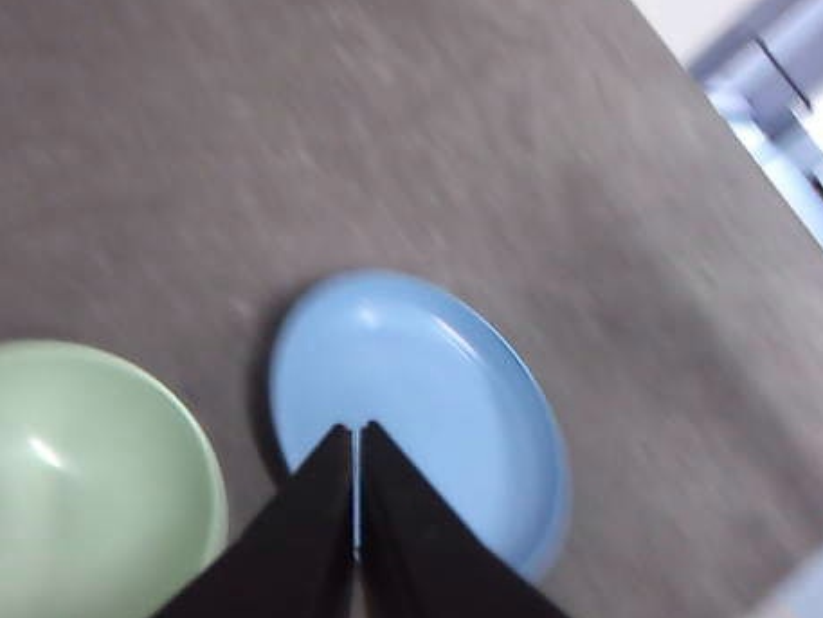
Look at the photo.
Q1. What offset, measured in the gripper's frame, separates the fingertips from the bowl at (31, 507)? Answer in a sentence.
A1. The end effector reaches the bowl at (31, 507) with its fingertips after moving 14.4 cm to the left, 16.0 cm down and 19.2 cm forward.

